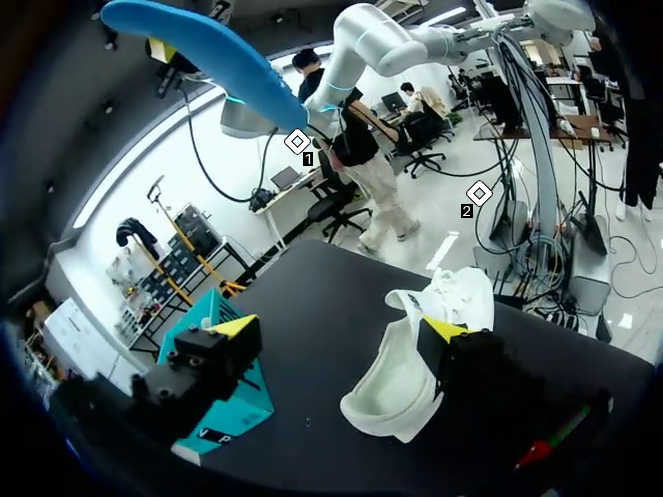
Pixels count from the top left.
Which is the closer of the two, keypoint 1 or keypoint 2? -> Keypoint 2
